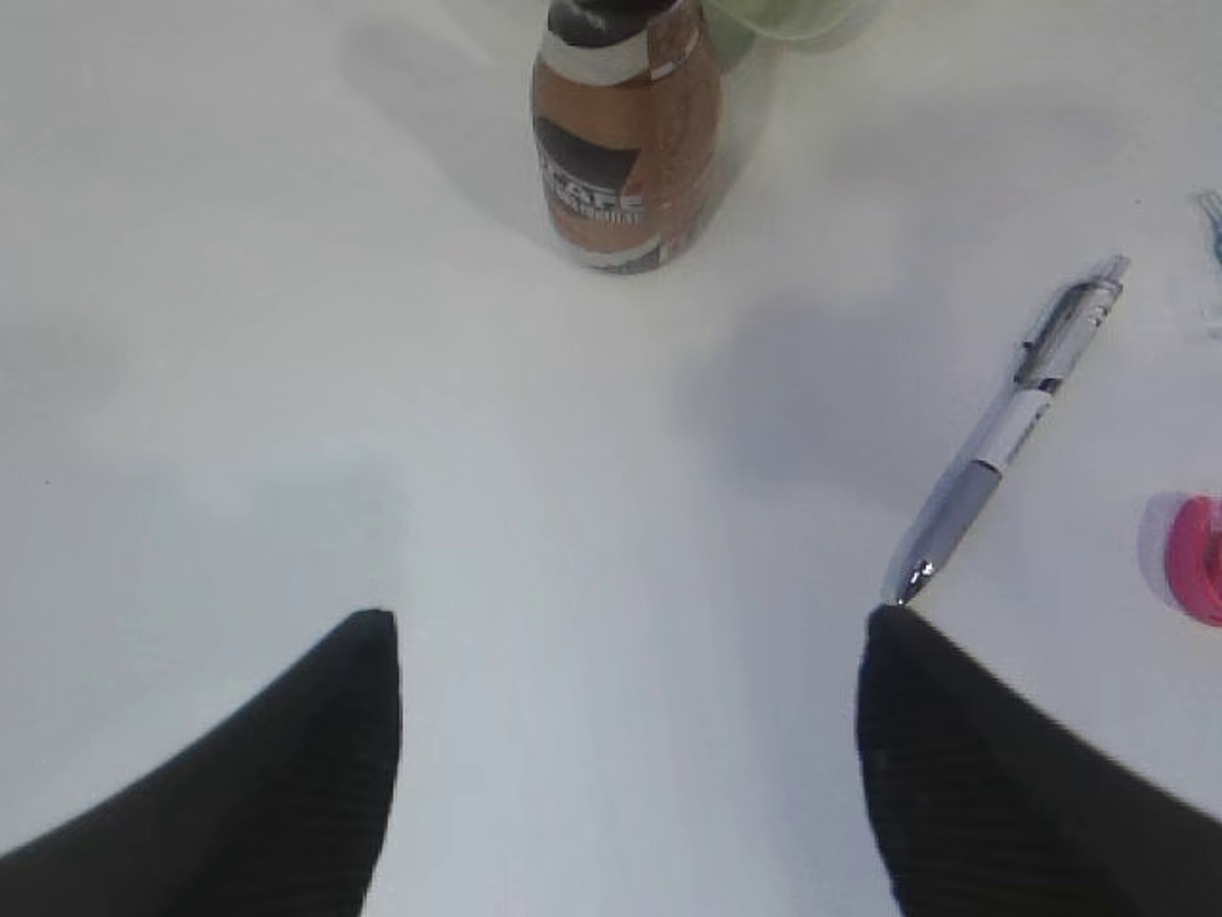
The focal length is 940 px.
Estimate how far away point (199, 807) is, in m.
0.075
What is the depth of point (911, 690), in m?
0.100
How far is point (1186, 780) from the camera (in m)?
0.303
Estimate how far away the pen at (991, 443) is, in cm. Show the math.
Physical size ~ 14.8 cm
Opposite edges: (892, 597), (1109, 262)
Size in pixels = sqrt((1109 - 892)**2 + (597 - 262)**2) = 399 px
Depth = focal length * physical size / size in pixels = 940 * 14.8 / 399 = 34.9 cm
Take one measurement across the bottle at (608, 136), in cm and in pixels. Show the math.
Physical size ~ 5.3 cm
Opposite edges: (535, 136), (715, 136)
Size in pixels = 715 - 535 = 180 px
